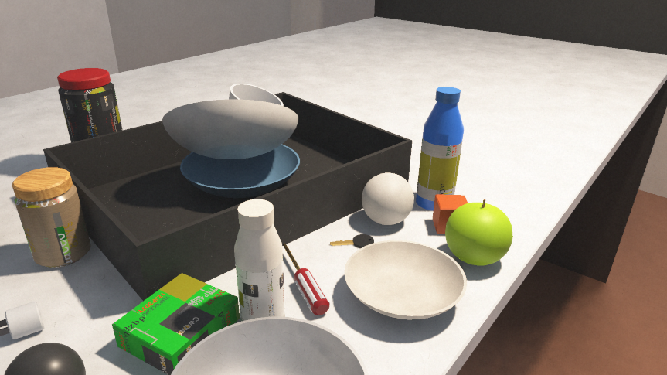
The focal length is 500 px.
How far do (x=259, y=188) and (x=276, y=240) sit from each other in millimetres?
231

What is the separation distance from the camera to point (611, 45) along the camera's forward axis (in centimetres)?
162.2

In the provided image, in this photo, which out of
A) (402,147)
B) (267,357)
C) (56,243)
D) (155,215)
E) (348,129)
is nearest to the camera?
(267,357)

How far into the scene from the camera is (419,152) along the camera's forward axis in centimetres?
85.1

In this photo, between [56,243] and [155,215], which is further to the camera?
[155,215]

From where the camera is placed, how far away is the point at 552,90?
1.19 metres

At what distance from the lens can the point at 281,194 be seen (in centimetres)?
56.6

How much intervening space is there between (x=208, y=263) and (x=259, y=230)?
140 millimetres

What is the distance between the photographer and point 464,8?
1874mm

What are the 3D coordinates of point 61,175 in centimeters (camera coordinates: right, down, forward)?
(-29.4, -1.3, 53.3)

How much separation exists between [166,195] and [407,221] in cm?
33.8

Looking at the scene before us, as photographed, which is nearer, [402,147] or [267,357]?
[267,357]

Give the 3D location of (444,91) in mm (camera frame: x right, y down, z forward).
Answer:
(138, -119, 619)

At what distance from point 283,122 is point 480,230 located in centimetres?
28.7

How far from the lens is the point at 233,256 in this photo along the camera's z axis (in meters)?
0.55

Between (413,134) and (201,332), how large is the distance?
60.3cm

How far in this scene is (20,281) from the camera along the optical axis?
0.53 metres

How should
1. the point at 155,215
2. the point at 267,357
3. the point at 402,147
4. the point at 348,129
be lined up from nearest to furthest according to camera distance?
the point at 267,357
the point at 155,215
the point at 402,147
the point at 348,129

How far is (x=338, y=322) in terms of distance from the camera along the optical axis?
484 millimetres

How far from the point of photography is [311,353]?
0.42 metres

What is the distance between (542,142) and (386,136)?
0.34 m

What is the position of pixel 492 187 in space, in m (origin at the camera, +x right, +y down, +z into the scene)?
(0.237, 0.000, 0.742)
